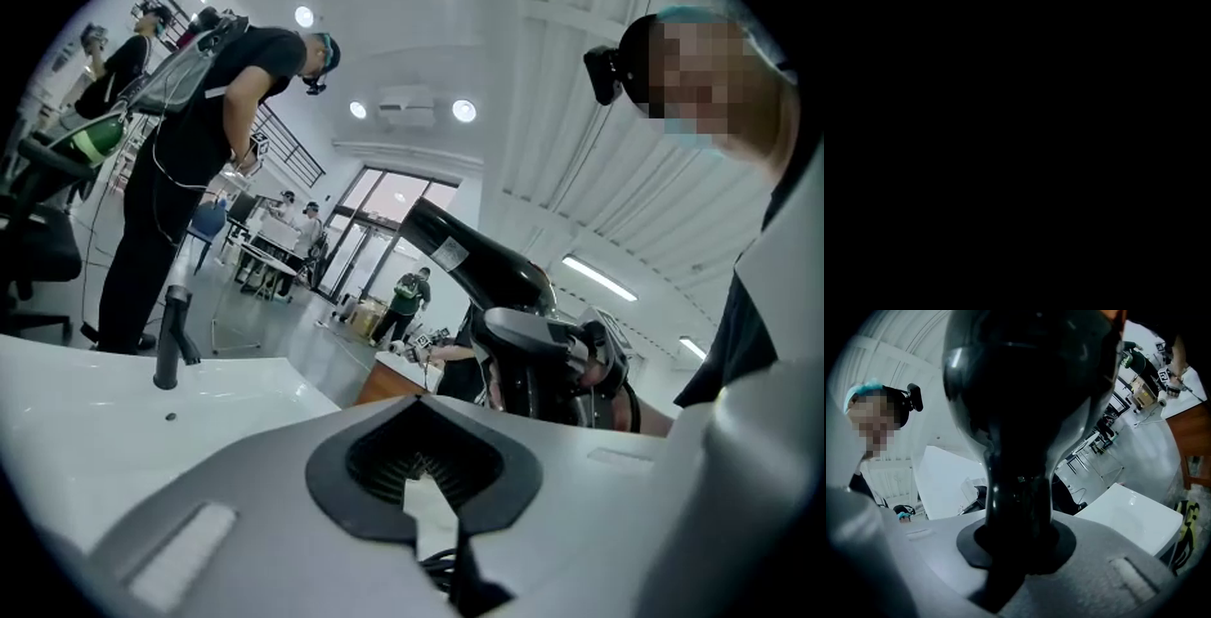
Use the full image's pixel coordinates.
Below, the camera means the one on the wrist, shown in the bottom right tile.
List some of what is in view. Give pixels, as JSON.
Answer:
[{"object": "handle", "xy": [1021, 489]}]

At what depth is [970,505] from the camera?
1109 mm
